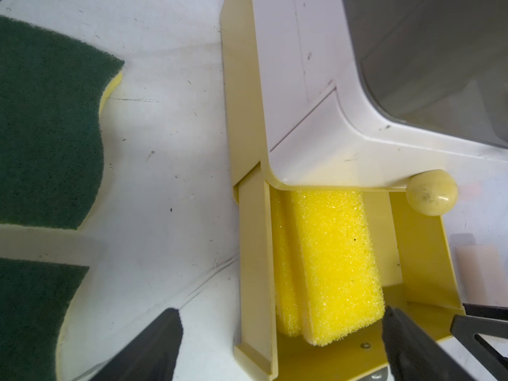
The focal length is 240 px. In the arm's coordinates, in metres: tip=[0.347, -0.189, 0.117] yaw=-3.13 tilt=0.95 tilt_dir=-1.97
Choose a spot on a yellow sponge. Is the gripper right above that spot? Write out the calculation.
Yellow sponge: pixel (333, 264)
Going straight down, the gripper lands at: (219, 304)
Offset right in the image: about 0.069 m
Offset up in the image: about 0.026 m
Image right, in the arm's axes = (cos(yaw), sin(yaw)) = (cos(-3.13), sin(-3.13)) = (-1.000, -0.012)
Image up, in the arm's axes = (-sin(yaw), cos(yaw)) = (0.012, -1.000)
Move = offset right * image right + offset up * image up = 0.069 * (-1.000, -0.012) + 0.026 * (0.012, -1.000) = (-0.069, -0.027) m
Goal = tip + move = (0.347, -0.189) + (-0.069, -0.027) = (0.278, -0.216) m
Distance to move = sqrt((-0.069)^2 + (-0.027)^2) = 0.074 m
Lined up (within 0.02 m)? 0.074 >= 0.02, so no
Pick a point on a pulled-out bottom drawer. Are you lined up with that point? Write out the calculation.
Pulled-out bottom drawer: pixel (253, 257)
Going straight down, the gripper lands at: (219, 304)
Offset right in the image: about 0.011 m
Offset up in the image: about 0.030 m
Image right, in the arm's axes = (cos(yaw), sin(yaw)) = (cos(-3.13), sin(-3.13)) = (-1.000, -0.012)
Image up, in the arm's axes = (-sin(yaw), cos(yaw)) = (0.012, -1.000)
Move = offset right * image right + offset up * image up = 0.011 * (-1.000, -0.012) + 0.030 * (0.012, -1.000) = (-0.011, -0.030) m
Goal = tip + move = (0.347, -0.189) + (-0.011, -0.030) = (0.336, -0.219) m
Distance to move = sqrt((-0.011)^2 + (-0.030)^2) = 0.032 m
Lined up (within 0.02 m)? 0.032 >= 0.02, so no
